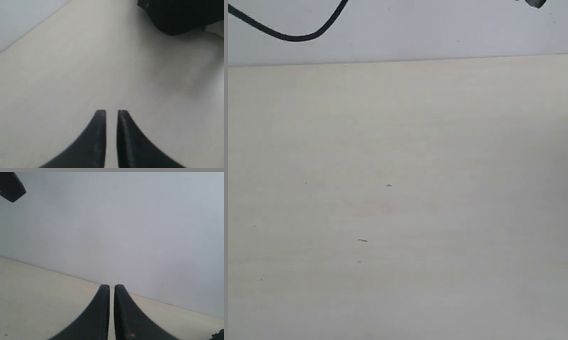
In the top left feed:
> How far is the surface at x=215, y=15 from the table at x=68, y=69 in millimeters?
432 mm
> Tell me how far into the scene the blurred black mass at x=177, y=13 sits, measured from the camera. Measure in millimeters.
494 mm
> Would you say the surface at x=88, y=108 sits under 270 mm away from the camera? (Y/N)
N
> Looking at this photo, what's the depth of the table at x=68, y=69 in millimeters?
557 mm
> Need to know if the surface at x=90, y=132 is further from the camera than the surface at x=18, y=64. (Y/N)
N
> Judging by depth only, is the surface at x=215, y=15 nearer to the viewer than the surface at x=117, y=2? (Y/N)
Y
